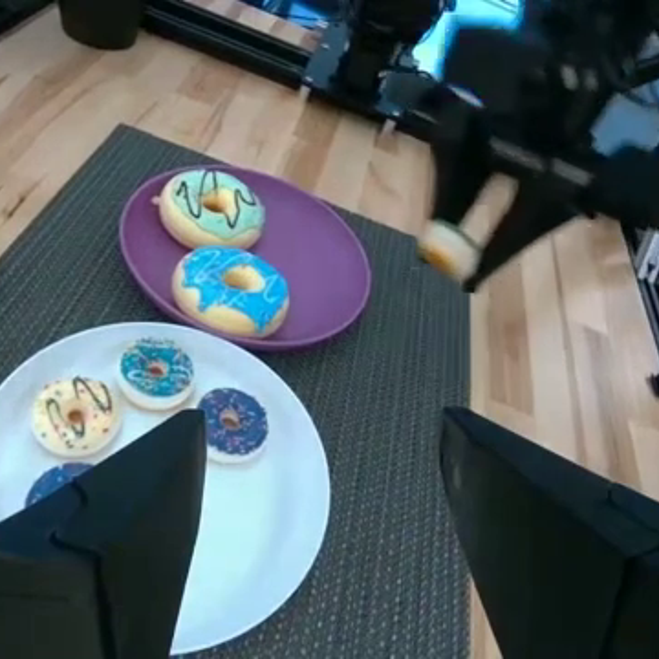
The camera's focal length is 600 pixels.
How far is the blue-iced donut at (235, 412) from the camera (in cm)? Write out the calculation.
True size ≈ 4.7 cm
Edge pixels: (229, 388), (241, 461)
Apparent size = sqrt((241 - 229)^2 + (461 - 388)^2) = 74 px
Depth = focal length * true size / apparent size = 600 * 4.7 / 74 = 38.1 cm
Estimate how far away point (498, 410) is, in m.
0.457
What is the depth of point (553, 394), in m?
0.488
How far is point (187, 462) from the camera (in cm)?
8.9
